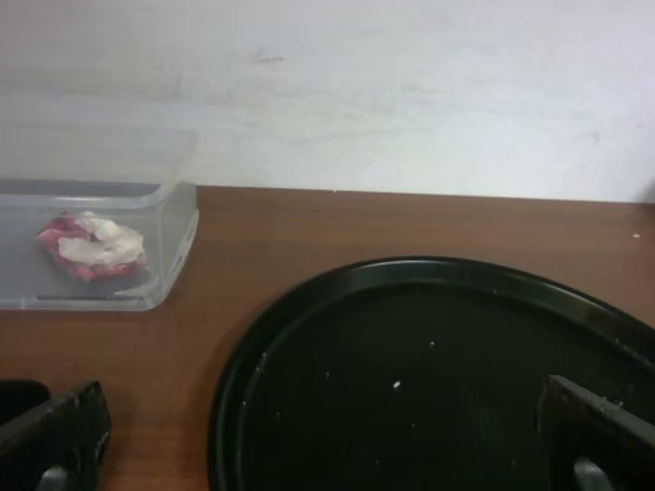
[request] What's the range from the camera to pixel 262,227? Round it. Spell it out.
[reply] Fifty-two centimetres.
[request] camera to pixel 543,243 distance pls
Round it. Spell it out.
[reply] Fifty-three centimetres.
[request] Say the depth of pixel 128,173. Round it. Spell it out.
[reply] Sixty centimetres.
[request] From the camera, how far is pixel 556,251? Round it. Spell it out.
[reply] Fifty-one centimetres.
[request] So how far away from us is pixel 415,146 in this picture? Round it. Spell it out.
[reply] Sixty centimetres.
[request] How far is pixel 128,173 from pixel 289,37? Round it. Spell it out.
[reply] Twenty-eight centimetres.
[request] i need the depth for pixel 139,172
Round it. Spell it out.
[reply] Sixty centimetres.
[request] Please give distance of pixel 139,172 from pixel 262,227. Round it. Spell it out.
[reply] Twenty-one centimetres.
